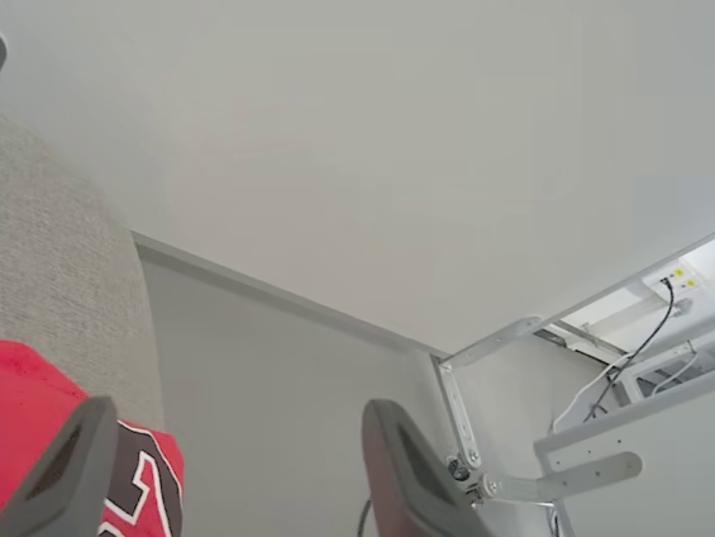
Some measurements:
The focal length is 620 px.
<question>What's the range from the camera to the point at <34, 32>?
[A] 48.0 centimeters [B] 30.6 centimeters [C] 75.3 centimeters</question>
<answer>[A]</answer>
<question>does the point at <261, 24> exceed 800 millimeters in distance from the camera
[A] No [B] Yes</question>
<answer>[A]</answer>
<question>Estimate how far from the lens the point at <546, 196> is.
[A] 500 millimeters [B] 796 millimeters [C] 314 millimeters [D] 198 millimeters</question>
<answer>[B]</answer>
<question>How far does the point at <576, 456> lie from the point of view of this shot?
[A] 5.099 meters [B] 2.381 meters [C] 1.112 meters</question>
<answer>[C]</answer>
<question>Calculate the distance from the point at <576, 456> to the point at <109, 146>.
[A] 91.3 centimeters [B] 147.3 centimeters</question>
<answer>[A]</answer>
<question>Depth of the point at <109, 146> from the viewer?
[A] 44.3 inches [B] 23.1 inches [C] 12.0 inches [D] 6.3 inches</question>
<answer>[B]</answer>
